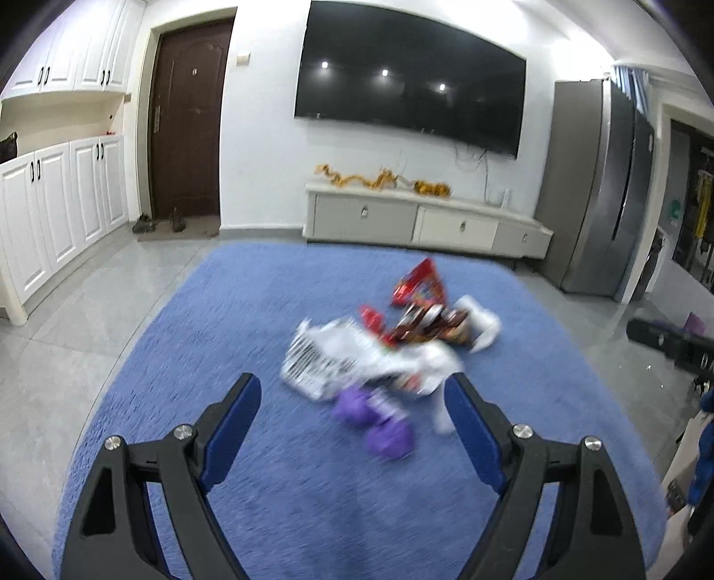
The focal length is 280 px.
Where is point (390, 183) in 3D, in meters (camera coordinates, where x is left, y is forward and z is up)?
(-0.232, 1.605, 0.737)

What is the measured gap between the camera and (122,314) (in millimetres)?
975

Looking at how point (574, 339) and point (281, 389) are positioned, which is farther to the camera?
point (574, 339)

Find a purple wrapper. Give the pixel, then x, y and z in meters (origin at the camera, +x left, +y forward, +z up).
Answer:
(384, 424), at (-0.023, 0.186, -0.090)

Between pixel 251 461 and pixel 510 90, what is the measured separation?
2.315 meters

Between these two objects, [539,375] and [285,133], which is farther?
[285,133]

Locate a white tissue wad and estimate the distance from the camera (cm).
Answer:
(484,325), 30.3 cm

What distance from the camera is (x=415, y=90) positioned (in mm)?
1307

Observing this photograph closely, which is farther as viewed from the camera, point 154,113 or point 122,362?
point 154,113

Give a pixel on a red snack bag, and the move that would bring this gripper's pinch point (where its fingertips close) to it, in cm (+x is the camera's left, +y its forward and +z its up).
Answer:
(420,281), offset (-8.5, 21.2, 6.0)

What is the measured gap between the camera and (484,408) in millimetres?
83

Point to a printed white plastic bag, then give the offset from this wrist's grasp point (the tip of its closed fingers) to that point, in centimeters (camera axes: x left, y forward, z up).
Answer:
[321, 357], offset (2.8, 11.3, -1.7)

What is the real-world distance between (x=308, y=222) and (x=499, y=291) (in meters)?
1.248

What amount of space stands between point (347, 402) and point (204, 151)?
8.216ft

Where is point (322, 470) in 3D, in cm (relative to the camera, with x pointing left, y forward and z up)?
(2.2, 17.1, -12.3)

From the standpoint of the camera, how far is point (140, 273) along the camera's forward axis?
4.279 ft

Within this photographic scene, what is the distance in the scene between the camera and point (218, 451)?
0.221 feet

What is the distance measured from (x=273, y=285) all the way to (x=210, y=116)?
231.3 cm

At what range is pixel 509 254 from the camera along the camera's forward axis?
69.86 inches

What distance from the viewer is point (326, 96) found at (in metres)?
1.286

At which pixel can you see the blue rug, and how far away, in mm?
(214, 321), 298 mm

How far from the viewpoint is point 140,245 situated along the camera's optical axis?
1.649 m
